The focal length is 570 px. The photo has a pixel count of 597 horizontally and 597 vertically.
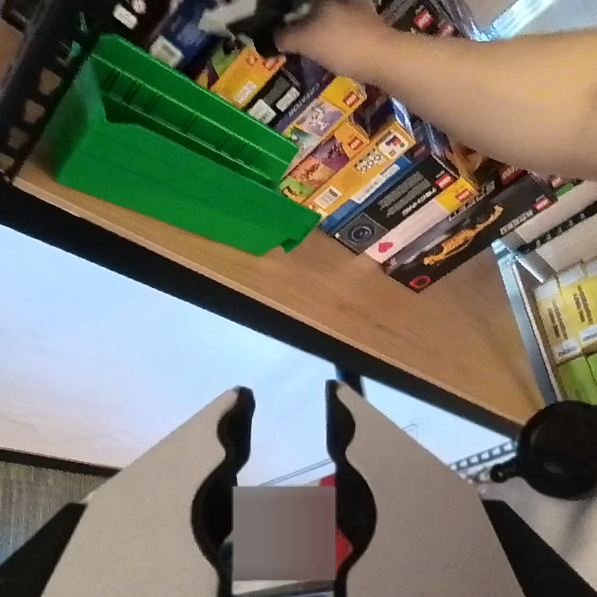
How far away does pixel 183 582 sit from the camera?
2.86 inches

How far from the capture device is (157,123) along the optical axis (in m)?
0.657

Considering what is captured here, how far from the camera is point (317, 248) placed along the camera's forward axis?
87.7cm

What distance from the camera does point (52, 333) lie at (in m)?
1.149

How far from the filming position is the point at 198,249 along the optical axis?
67.6 cm
